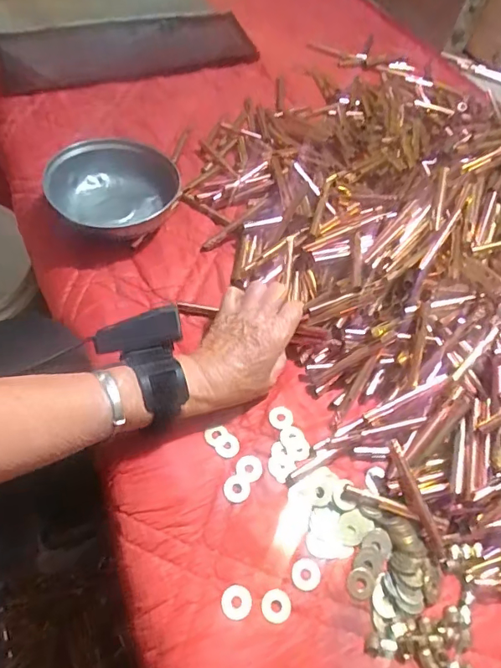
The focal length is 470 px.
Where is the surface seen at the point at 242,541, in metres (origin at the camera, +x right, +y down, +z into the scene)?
(-0.006, 0.167, 0.378)

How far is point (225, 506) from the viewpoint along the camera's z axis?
39.0 centimetres

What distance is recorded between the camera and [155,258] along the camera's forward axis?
0.525 metres

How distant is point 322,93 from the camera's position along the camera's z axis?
77.6 cm

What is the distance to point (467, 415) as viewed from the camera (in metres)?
0.417

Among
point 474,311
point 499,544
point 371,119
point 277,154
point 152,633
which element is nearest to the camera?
point 152,633

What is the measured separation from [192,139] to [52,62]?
0.847 ft

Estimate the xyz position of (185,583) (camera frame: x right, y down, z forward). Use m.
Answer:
(-0.049, 0.190, 0.357)

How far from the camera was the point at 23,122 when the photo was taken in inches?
25.71

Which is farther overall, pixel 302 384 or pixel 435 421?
pixel 302 384

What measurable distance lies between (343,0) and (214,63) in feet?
1.296

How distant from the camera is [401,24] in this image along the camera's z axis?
967 mm

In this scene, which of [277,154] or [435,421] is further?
[277,154]

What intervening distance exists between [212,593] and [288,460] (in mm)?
123

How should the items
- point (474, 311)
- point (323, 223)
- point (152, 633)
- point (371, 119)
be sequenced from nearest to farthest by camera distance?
point (152, 633) < point (474, 311) < point (323, 223) < point (371, 119)

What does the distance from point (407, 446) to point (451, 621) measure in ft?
0.442

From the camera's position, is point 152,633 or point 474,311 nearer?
point 152,633

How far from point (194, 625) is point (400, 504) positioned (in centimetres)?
18.9

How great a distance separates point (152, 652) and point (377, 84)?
82.3cm

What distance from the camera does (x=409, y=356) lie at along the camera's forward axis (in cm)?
45.5

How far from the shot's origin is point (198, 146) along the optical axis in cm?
64.6

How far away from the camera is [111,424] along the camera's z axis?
0.357m

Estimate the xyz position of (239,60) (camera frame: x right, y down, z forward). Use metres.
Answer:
(-0.019, -0.454, 0.780)
